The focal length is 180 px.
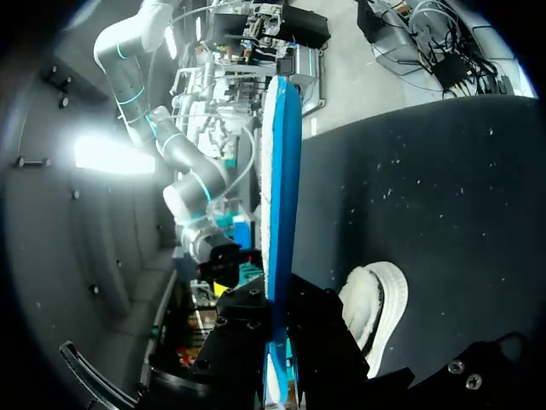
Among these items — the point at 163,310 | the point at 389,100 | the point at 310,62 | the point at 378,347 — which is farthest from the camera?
the point at 163,310

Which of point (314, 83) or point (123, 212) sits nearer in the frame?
point (314, 83)

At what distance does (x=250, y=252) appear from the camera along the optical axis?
0.362 m

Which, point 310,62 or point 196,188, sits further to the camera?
point 310,62

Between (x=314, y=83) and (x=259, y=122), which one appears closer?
(x=259, y=122)

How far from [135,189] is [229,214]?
122.21 inches

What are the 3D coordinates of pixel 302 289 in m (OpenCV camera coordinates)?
(0.013, 0.043, 0.091)

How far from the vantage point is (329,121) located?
1486mm

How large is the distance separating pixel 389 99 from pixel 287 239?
1217 mm

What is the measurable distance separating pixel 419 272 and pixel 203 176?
46.0 cm

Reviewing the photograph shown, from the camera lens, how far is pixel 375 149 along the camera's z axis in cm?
20.5

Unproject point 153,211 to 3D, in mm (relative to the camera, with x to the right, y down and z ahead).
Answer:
(-3655, 37, 4369)

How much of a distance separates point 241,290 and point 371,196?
0.206 m

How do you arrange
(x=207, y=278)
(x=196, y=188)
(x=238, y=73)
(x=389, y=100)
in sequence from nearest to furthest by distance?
1. (x=207, y=278)
2. (x=196, y=188)
3. (x=389, y=100)
4. (x=238, y=73)

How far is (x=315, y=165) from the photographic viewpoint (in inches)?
14.44

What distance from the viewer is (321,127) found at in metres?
1.637

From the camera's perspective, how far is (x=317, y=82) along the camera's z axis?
1468mm

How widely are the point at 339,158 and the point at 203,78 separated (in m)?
1.729

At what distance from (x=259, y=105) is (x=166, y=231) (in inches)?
191.73

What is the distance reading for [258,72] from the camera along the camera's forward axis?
161.4 cm

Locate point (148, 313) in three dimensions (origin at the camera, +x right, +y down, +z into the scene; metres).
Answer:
(-3.167, 2.541, 3.017)

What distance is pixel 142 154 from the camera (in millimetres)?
2403

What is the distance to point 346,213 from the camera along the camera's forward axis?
273 millimetres
